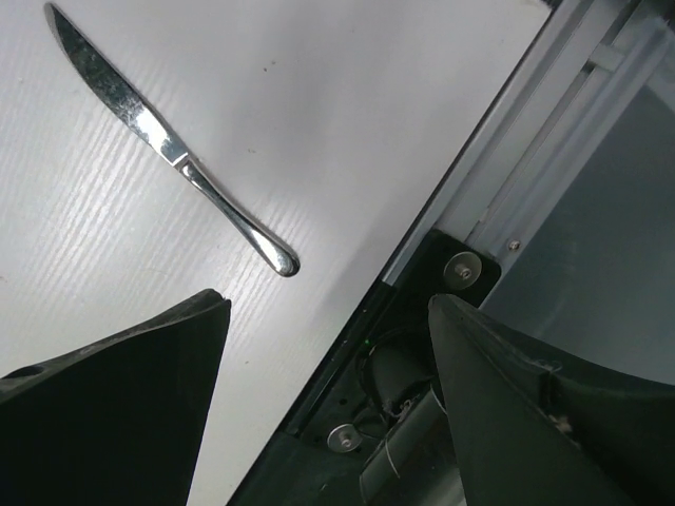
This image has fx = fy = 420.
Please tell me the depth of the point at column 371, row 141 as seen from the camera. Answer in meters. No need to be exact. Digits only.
0.26

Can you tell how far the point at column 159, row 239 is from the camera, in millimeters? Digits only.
247

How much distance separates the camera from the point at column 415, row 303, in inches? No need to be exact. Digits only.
12

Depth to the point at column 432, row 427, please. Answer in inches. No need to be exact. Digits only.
8

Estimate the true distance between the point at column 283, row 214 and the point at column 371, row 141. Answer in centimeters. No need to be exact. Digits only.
7

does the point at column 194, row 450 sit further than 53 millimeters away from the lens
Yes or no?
yes

